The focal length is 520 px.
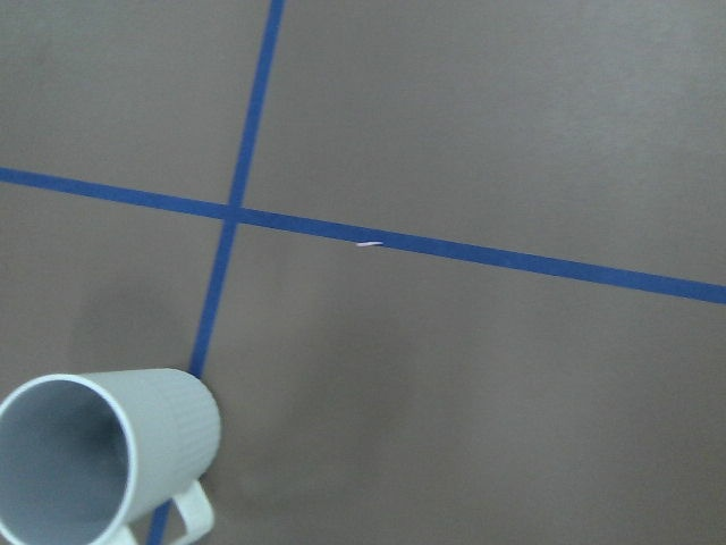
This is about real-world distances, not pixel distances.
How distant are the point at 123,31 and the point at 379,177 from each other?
21.2cm

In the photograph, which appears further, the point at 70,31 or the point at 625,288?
the point at 70,31

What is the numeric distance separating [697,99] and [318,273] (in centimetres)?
24.3

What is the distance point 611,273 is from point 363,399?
0.526ft

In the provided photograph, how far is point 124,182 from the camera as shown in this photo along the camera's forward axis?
1.155 feet

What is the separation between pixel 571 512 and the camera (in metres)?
0.287

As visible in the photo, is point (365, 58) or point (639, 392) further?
point (365, 58)

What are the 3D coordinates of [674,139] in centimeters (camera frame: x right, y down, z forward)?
(17.8, -7.6, 30.1)

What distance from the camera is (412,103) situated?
32.7 centimetres

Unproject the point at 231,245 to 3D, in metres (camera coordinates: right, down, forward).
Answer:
(-0.085, -0.016, 0.335)

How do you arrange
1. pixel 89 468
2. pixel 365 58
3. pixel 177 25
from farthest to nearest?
1. pixel 177 25
2. pixel 365 58
3. pixel 89 468

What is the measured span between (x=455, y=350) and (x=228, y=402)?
0.143 metres

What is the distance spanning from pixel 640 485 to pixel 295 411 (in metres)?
0.196

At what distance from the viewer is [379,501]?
0.996 feet

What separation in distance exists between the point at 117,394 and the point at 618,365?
259 millimetres

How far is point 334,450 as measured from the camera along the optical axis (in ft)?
1.020

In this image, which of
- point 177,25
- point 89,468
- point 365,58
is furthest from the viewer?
point 177,25

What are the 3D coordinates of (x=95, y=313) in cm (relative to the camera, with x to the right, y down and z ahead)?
(-17.6, 2.8, 34.4)

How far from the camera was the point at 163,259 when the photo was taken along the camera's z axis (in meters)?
0.341

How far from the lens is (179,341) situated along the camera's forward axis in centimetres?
33.3

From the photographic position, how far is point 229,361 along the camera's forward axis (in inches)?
12.87

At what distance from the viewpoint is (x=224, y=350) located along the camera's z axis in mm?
328

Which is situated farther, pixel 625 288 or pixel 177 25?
pixel 177 25
